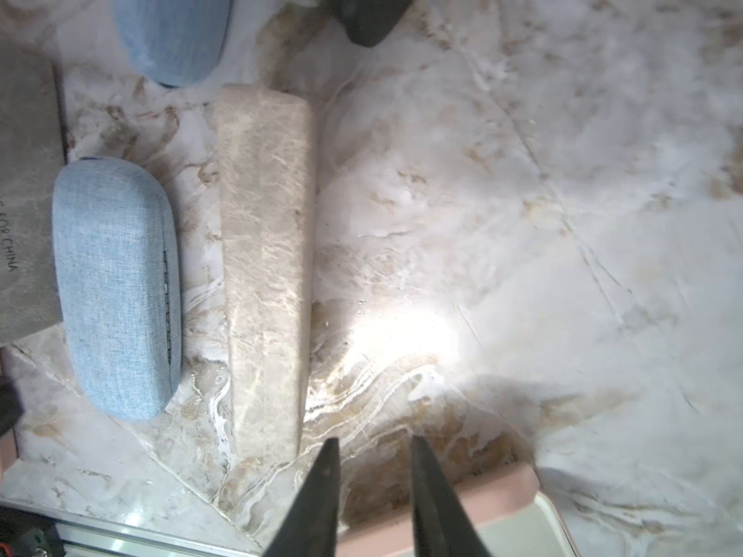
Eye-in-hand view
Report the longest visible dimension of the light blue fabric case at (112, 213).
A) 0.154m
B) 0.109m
A
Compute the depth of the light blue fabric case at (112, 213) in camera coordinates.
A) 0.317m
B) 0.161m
B
